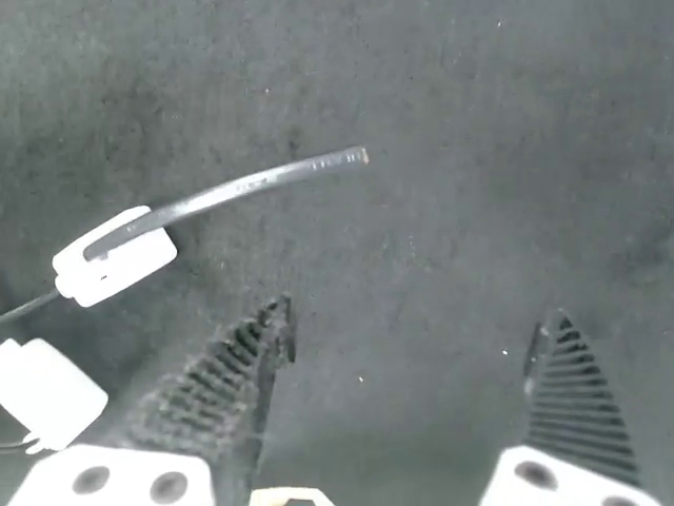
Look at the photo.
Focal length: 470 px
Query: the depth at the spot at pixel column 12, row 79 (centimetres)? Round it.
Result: 23 centimetres
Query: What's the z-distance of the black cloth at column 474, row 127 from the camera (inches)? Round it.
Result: 9 inches
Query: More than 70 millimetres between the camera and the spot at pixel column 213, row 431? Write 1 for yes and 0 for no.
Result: 1
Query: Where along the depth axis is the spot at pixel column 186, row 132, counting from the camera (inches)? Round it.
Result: 9 inches
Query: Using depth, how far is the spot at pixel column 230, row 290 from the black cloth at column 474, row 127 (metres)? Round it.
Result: 0.15 metres
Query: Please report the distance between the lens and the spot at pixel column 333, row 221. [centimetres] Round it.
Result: 24 centimetres
